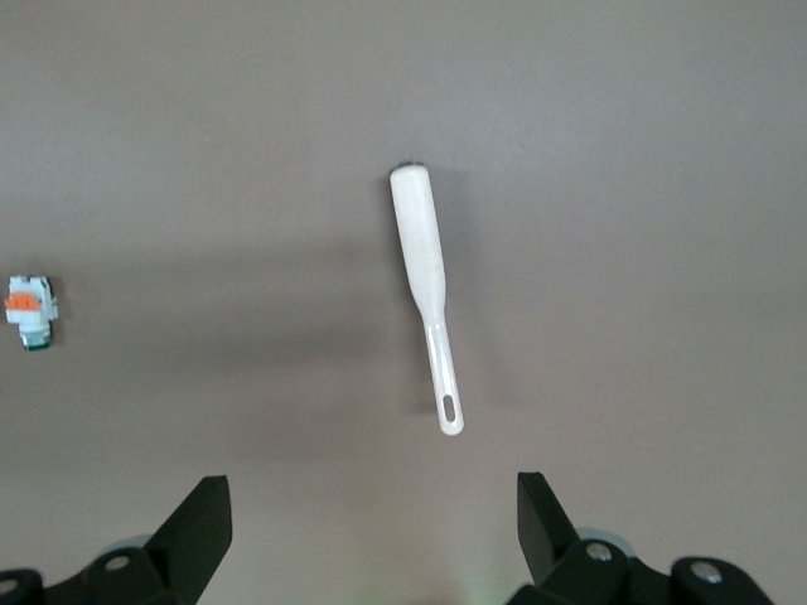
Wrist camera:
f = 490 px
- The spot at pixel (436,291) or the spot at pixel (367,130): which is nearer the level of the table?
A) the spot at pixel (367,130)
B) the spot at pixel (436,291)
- A)
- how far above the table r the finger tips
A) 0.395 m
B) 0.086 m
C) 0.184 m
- A)
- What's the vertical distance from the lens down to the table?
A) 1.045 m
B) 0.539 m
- B)
